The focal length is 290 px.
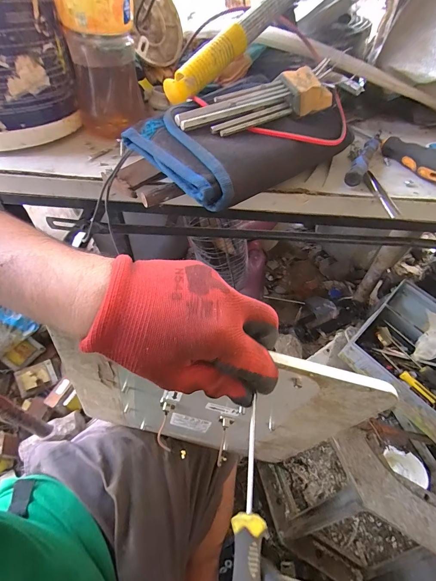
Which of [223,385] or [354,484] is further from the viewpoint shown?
[354,484]

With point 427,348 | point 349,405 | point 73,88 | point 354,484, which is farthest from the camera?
point 427,348

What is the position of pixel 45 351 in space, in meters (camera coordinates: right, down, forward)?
(-0.542, 0.192, 0.920)

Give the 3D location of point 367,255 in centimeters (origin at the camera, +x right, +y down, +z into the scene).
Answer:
(58.5, -13.9, 114.4)

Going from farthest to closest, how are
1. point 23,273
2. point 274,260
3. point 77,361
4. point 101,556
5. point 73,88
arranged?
point 274,260, point 73,88, point 101,556, point 77,361, point 23,273

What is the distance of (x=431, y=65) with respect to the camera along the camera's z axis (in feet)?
1.191

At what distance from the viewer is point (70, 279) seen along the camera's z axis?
18.1 centimetres

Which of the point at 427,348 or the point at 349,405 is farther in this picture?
the point at 427,348

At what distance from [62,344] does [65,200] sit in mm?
192

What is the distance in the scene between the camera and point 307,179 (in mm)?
344

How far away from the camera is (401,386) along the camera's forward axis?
50.2 centimetres

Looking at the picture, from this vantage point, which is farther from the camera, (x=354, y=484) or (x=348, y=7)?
(x=354, y=484)

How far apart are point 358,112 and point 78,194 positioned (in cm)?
45.5

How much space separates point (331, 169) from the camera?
357 mm

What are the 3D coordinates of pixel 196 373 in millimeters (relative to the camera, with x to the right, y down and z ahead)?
(-15, 56, 198)

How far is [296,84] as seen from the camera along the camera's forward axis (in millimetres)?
303

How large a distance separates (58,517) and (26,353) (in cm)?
67.3

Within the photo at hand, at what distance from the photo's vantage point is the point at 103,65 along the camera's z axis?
0.336m

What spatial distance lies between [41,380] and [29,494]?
0.530m

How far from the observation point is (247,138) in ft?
0.934

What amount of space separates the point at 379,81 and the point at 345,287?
2.793 ft

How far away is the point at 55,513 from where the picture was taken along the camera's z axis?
0.353 meters

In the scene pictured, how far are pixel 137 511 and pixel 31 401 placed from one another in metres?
0.591
